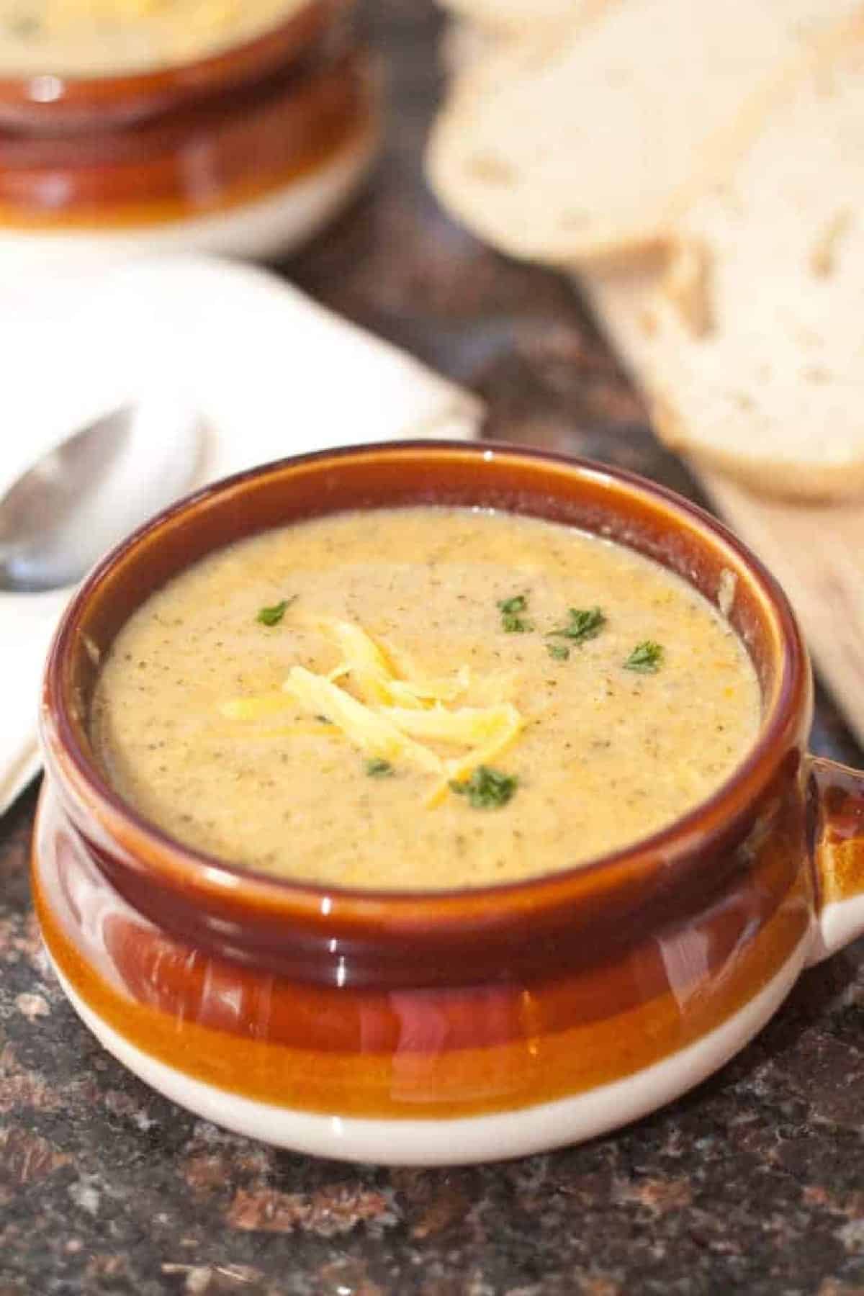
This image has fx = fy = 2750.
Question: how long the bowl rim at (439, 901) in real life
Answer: Maybe 118 mm.

